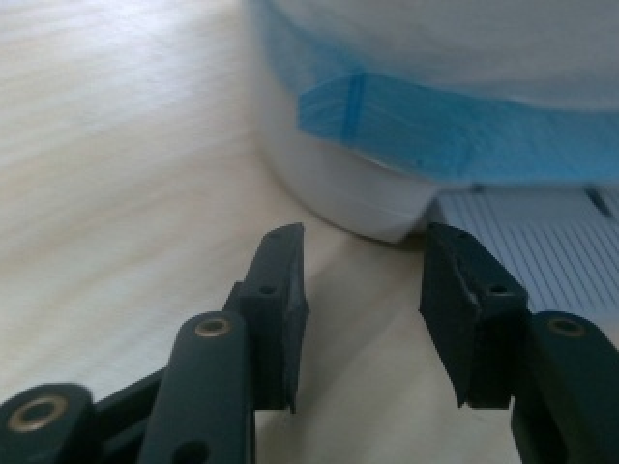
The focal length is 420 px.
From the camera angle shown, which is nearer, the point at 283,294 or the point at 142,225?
the point at 283,294

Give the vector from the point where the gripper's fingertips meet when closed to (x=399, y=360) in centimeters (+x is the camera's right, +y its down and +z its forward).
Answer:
(1.2, 3.0, 0.8)

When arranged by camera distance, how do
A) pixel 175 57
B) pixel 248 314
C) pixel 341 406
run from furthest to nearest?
pixel 175 57 > pixel 341 406 > pixel 248 314

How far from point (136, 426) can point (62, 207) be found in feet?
0.30

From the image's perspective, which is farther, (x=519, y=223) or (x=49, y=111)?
(x=49, y=111)

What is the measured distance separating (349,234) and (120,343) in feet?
0.24

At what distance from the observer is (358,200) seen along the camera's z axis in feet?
0.38

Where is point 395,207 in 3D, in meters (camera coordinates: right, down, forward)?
(0.023, -0.007, 0.112)

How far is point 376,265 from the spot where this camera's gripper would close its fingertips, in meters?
0.02

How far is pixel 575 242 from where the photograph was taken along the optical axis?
11.8cm

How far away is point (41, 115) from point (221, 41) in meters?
0.08

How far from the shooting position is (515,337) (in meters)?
0.07

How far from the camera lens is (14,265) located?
0.12 metres

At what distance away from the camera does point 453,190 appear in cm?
11.8

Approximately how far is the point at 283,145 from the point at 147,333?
0.07 m

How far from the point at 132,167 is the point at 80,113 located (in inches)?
1.22

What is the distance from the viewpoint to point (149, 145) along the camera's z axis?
0.15m

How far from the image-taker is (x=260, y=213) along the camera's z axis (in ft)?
0.46

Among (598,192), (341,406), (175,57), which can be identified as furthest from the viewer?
(175,57)

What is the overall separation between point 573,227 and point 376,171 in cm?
6.7

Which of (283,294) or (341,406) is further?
(341,406)

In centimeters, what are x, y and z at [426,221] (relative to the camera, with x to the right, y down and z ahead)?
(3.5, -0.3, 12.4)

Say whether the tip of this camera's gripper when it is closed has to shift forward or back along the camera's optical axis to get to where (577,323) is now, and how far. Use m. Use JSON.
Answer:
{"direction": "back", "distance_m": 0.046}

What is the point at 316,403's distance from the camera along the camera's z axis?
112 millimetres

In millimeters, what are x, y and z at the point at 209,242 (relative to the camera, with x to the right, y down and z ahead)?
(-31, 3, 132)

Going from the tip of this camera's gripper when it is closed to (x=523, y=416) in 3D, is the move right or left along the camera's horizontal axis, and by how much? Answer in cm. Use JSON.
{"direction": "right", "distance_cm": 2.2}

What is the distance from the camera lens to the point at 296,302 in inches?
3.47
